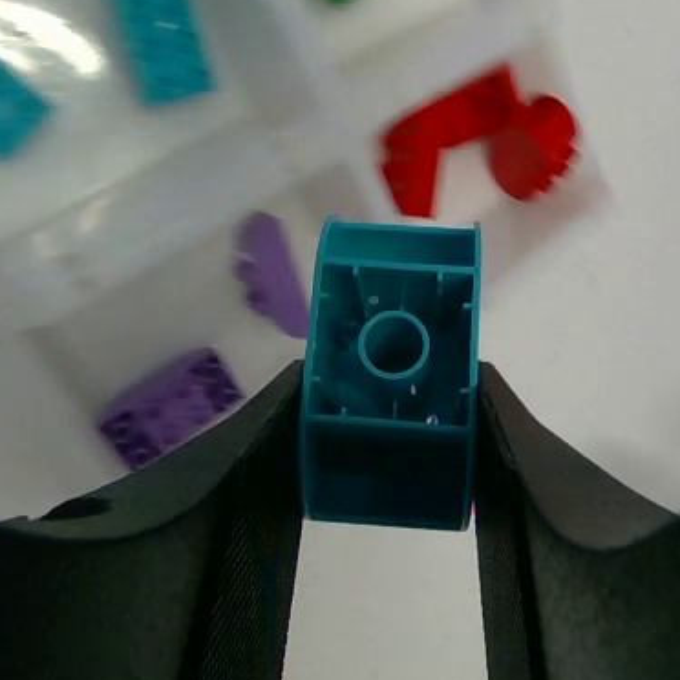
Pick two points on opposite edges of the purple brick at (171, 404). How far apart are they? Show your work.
Physical span ≈ 6.0 cm
Edge pixels: (114, 444), (225, 367)
Span in pixels = √((225 - 114)² + (444 - 367)²) = 135 px
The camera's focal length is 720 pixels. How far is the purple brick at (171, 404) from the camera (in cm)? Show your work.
Distance = focal length · physical span / span in pixels = 720 · 6.0 / 135 = 32.0 cm
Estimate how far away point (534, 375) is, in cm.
50.5
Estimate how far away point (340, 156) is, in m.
0.300
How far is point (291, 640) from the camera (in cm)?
42.4
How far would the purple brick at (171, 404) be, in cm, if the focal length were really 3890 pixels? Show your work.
Distance = focal length · physical span / span in pixels = 3890 · 6.0 / 135 = 172.9 cm
